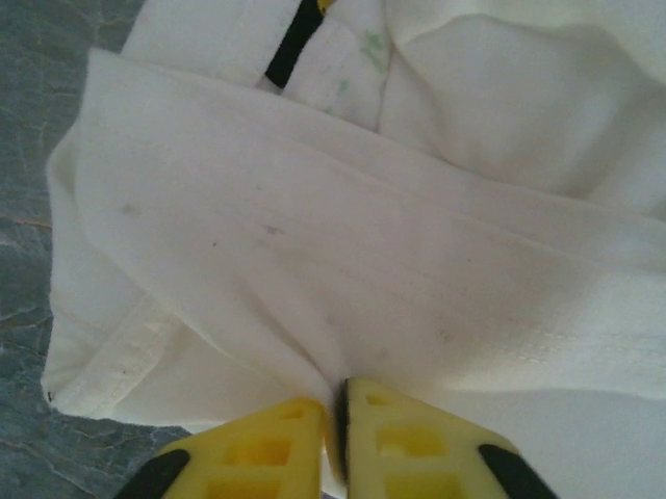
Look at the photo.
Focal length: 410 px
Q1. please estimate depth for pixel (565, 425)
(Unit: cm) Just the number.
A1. 10.7

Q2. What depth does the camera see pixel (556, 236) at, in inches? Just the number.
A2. 3.7

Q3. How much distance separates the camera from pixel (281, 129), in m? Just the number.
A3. 0.098

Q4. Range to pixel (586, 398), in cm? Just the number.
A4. 10.6

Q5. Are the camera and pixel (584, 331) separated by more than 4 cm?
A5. Yes

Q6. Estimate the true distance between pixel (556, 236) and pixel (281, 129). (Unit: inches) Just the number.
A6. 2.7

